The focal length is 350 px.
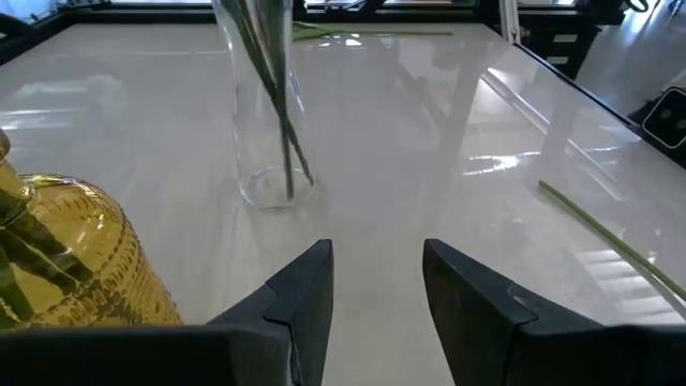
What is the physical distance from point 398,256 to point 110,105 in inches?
14.15

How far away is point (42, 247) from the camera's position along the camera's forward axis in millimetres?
101

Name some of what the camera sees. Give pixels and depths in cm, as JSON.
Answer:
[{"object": "yellow vase", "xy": [74, 267], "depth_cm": 10.4}]

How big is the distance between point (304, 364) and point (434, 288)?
0.042 metres

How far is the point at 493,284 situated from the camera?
2.91 inches

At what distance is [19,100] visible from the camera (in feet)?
1.253

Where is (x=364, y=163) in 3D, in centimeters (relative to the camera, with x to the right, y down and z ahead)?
(1.6, -2.9, 30.5)

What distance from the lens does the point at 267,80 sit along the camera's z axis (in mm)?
196

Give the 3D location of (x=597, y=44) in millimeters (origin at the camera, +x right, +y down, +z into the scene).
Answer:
(479, -291, 653)

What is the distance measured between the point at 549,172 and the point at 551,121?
0.313 feet

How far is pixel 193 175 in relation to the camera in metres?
0.290

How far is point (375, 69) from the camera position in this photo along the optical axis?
1.518ft

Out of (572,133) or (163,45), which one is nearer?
(572,133)

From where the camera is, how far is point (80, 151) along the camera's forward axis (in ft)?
1.022

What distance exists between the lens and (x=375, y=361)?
0.580ft

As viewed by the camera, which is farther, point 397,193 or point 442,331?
point 397,193

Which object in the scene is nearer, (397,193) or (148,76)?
(397,193)

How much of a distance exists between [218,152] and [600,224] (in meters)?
0.314
